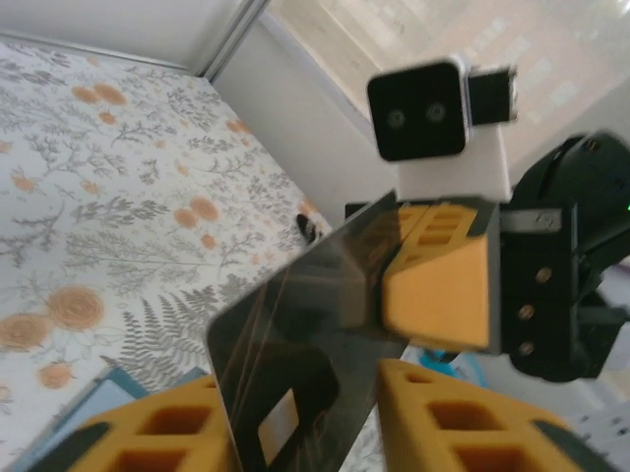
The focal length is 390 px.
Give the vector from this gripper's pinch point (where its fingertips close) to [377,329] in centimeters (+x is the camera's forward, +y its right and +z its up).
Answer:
(1.1, 1.6, 1.0)

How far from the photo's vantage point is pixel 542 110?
609mm

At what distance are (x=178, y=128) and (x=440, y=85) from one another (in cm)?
49.4

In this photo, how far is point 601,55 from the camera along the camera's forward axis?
56.2cm

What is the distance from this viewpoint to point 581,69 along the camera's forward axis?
22.70 inches

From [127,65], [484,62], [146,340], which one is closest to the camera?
[146,340]

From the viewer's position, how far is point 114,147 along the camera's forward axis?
1.492ft

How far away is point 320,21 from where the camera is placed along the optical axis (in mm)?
729

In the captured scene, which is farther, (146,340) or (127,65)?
(127,65)

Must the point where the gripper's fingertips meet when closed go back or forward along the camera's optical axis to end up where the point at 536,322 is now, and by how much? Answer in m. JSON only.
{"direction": "forward", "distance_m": 0.063}

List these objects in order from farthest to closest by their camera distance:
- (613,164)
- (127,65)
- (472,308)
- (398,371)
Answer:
(127,65)
(613,164)
(472,308)
(398,371)

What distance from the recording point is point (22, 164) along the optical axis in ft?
1.17

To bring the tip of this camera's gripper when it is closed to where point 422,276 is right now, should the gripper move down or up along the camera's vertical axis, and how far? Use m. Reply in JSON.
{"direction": "up", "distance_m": 0.024}

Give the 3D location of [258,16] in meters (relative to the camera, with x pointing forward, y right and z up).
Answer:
(0.740, -0.101, 0.424)

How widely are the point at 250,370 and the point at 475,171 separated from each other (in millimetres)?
142

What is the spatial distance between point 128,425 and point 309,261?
0.141ft

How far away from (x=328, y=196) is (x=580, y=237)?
609 mm

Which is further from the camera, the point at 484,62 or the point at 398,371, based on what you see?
the point at 484,62

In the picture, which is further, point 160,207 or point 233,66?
point 233,66

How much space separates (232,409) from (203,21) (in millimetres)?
806

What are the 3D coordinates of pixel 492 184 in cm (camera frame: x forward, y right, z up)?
(16.7, 7.9, 2.2)

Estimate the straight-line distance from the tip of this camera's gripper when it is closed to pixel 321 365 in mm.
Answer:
14

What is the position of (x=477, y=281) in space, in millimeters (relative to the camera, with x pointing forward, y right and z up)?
(114, 49, -13)

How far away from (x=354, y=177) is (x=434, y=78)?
24.20 inches

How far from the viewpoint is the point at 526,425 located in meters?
0.06

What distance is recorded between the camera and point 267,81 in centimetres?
80.0

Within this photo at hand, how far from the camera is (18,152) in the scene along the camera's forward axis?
0.36 meters
